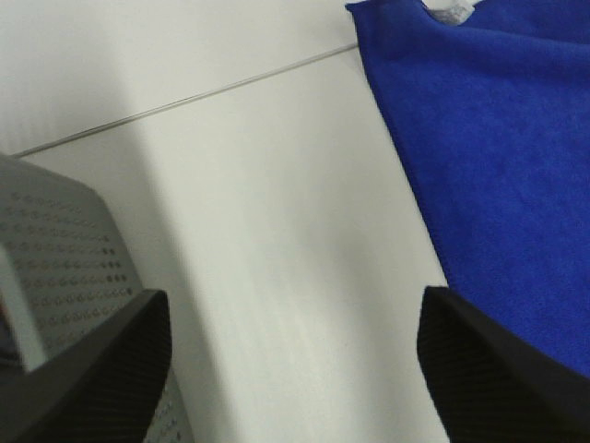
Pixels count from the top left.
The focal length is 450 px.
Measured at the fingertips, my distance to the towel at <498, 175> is 27.2 centimetres.
